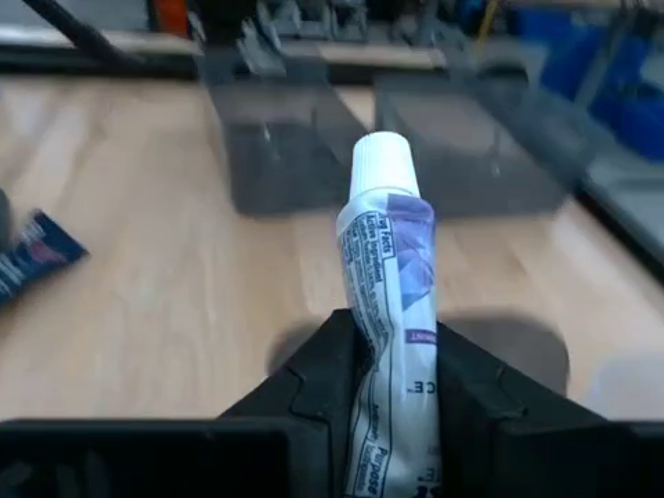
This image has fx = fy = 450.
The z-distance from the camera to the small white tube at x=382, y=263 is 8.8 centimetres.
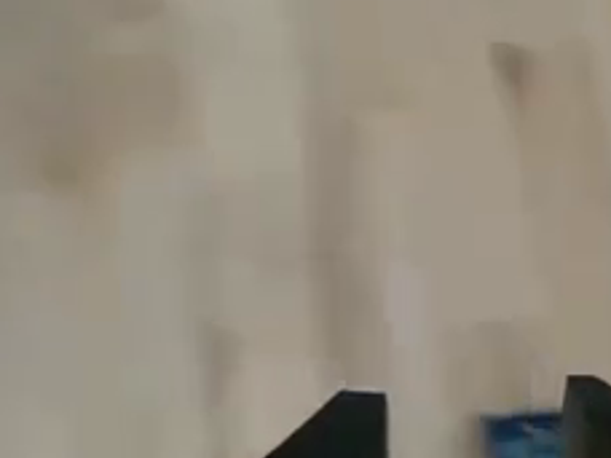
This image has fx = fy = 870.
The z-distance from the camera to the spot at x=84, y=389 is 33.8 centimetres.
